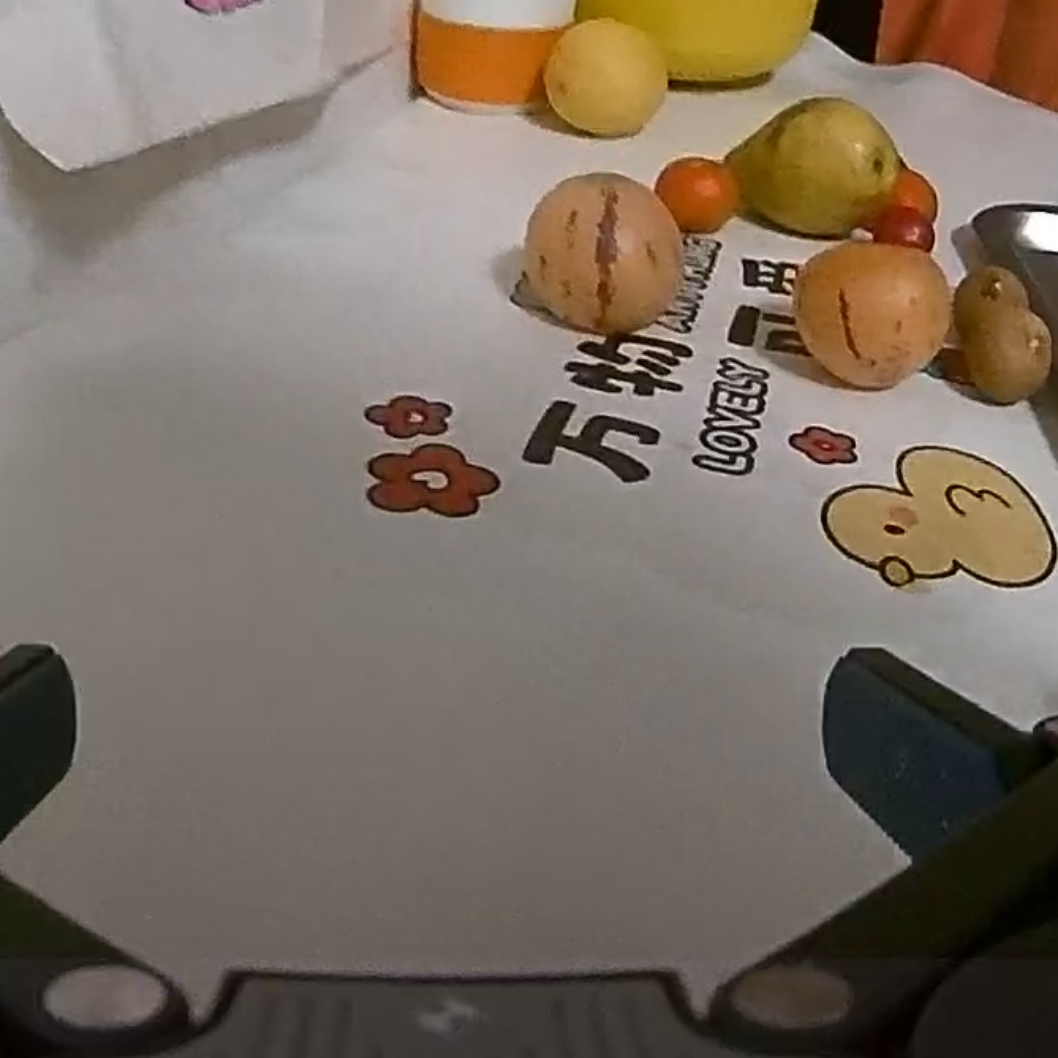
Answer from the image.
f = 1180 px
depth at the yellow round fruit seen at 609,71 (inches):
20.7
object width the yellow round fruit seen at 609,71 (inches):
2.2
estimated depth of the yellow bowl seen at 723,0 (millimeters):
590
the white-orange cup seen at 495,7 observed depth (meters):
0.544
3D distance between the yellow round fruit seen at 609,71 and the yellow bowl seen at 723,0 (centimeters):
11.3
